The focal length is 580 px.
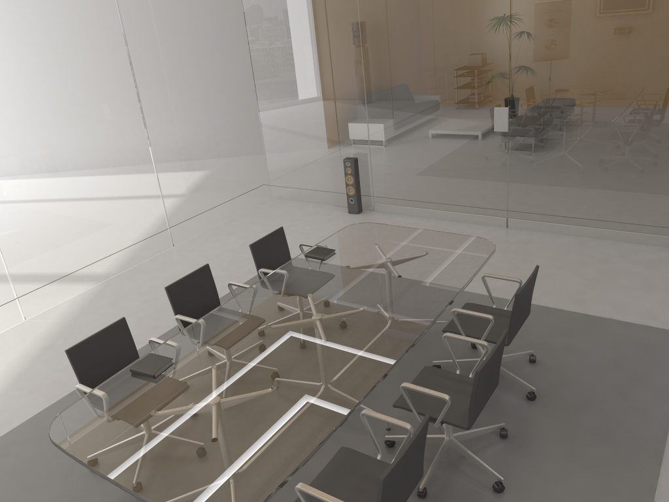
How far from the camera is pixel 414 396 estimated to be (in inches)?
128

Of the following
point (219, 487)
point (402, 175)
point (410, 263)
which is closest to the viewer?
point (219, 487)

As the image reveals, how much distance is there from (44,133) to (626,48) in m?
5.38

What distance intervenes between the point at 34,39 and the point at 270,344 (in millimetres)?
3909

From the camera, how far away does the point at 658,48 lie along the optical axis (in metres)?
5.01

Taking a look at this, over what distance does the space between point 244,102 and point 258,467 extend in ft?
19.5

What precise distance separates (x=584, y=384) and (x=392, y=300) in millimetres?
1424

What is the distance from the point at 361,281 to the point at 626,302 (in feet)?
7.70

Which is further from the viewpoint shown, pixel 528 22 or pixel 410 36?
pixel 410 36

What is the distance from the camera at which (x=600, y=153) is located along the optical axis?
5.61m

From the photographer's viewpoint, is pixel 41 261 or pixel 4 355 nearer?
pixel 4 355

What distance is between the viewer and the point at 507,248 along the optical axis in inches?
234

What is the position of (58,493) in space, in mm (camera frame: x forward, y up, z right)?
(3435, -1435, -1636)

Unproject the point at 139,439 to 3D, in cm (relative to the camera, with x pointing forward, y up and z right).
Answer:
(271, -88, -91)

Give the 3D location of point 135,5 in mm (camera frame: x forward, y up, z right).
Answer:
(6067, 2569, -2083)

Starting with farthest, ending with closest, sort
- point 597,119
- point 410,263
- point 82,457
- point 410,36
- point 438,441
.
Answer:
point 410,36
point 597,119
point 410,263
point 438,441
point 82,457

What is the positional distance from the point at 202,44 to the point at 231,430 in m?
5.42

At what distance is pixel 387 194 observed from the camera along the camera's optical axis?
7.17 m

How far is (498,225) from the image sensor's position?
6.49 m

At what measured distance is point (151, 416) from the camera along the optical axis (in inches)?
112

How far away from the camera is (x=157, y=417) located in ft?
9.33

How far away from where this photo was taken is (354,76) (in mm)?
6799
